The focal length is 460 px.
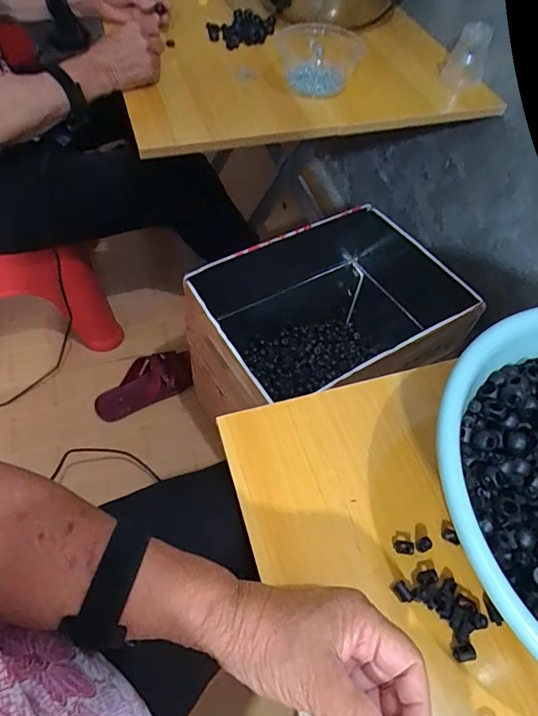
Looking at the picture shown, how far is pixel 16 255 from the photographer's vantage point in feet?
2.447

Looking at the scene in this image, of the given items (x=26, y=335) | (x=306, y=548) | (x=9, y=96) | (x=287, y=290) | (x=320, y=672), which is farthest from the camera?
(x=26, y=335)

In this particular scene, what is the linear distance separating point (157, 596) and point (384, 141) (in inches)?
44.30

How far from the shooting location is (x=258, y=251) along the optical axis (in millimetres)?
730

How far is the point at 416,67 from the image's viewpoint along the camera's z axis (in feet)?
3.141

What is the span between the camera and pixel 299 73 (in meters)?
0.762

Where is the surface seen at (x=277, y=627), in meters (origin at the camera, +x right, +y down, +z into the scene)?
(0.005, 0.153, 0.261)

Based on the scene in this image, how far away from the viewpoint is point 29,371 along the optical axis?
0.971 meters

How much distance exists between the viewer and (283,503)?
37.3 centimetres

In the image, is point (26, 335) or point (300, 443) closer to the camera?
point (300, 443)

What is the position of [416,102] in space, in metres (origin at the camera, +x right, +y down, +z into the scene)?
(0.318, -0.553, 0.996)

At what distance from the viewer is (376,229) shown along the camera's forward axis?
90.5cm

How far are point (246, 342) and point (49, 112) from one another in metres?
0.502

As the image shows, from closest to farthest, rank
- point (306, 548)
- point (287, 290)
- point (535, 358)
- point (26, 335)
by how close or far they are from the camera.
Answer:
point (306, 548) → point (535, 358) → point (287, 290) → point (26, 335)

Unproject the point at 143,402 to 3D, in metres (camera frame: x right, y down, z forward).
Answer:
(-0.260, 0.093, 0.951)

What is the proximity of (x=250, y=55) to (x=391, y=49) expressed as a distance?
0.317m

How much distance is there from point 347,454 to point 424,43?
0.920 metres

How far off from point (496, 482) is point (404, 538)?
0.081 metres

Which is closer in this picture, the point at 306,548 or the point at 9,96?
the point at 306,548

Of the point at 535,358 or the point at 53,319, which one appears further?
the point at 53,319

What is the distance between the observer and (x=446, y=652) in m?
0.318

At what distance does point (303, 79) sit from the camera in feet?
2.470

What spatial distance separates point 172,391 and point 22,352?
34.3 centimetres
